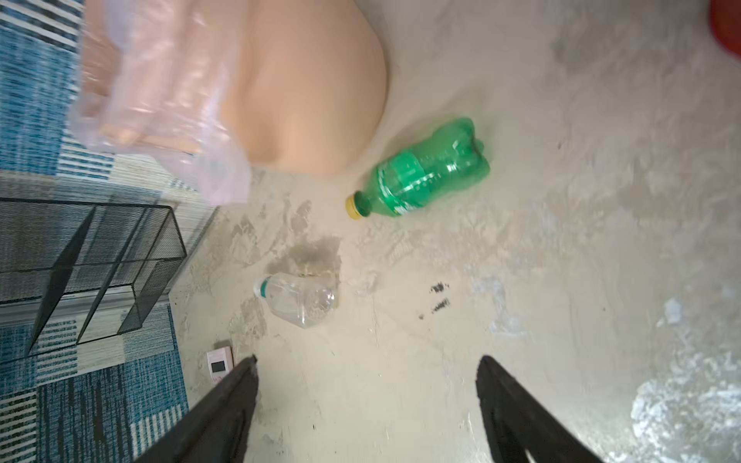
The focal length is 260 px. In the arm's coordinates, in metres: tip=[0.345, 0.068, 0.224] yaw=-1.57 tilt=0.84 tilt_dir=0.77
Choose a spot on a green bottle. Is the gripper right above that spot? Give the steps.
Green bottle: pixel (425, 172)
Where the gripper would land: (491, 300)
Error right in the picture ≈ -0.040 m
Error up in the picture ≈ 0.115 m
Picture right, in the arm's axes = (cos(yaw), sin(yaw)) = (cos(-1.57), sin(-1.57)) = (0.001, -1.000)
Picture up, in the arm's axes = (-sin(yaw), cos(yaw)) = (1.000, 0.001)
Move = error right · picture right + error up · picture up = -0.040 · (0.001, -1.000) + 0.115 · (1.000, 0.001) = (0.115, 0.040) m
New position = tip + move = (0.345, 0.068) + (0.115, 0.040) = (0.460, 0.108) m
Distance to move = √(0.115² + 0.040²) = 0.122 m
Lined up (within 0.02 m)? 0.122 ≥ 0.02, so no
